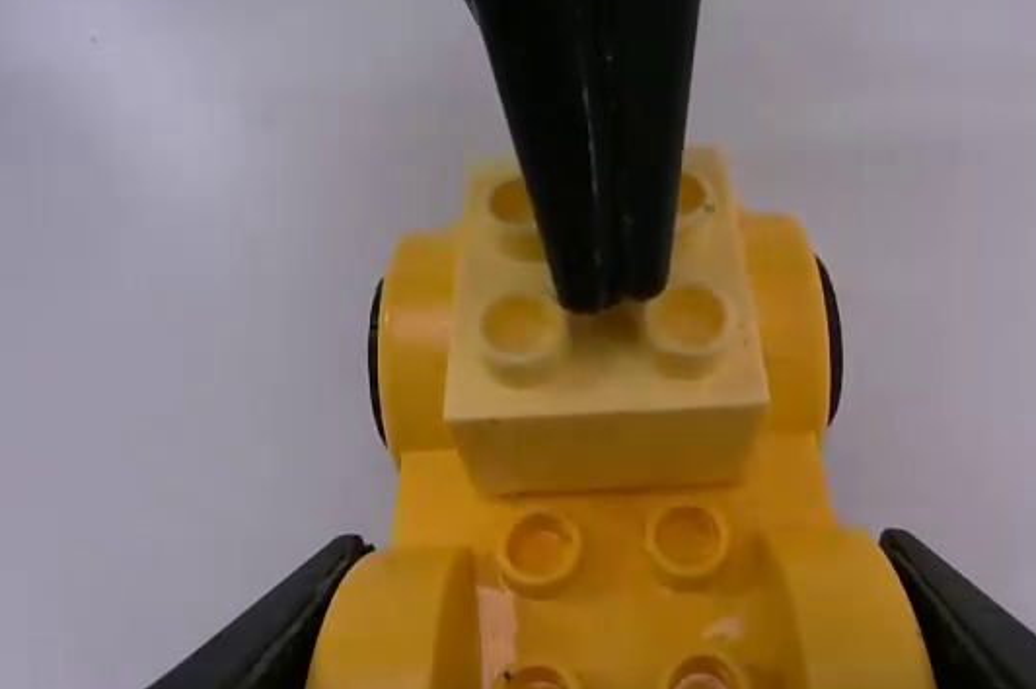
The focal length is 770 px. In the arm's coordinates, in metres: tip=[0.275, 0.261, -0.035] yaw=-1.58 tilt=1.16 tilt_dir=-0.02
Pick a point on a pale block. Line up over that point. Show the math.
Pale block: at (606, 417)
Where the gripper would land: (627, 578)
Offset right in the picture ≈ -0.002 m
Offset up in the picture ≈ 0.005 m
Picture right, in the arm's axes = (cos(yaw), sin(yaw)) = (cos(-1.58), sin(-1.58)) = (-0.009, -1.000)
Picture up, in the arm's axes = (-sin(yaw), cos(yaw)) = (1.000, -0.009)
Move = offset right × picture right + offset up × picture up = -0.002 × (-0.009, -1.000) + 0.005 × (1.000, -0.009) = (0.005, 0.002) m
Goal = tip + move = (0.275, 0.261) + (0.005, 0.002) = (0.280, 0.263) m
Length of the move = √(0.005² + 0.002²) = 0.005 m
Already lined up (within 0.02 m)? 0.005 < 0.02, so yes
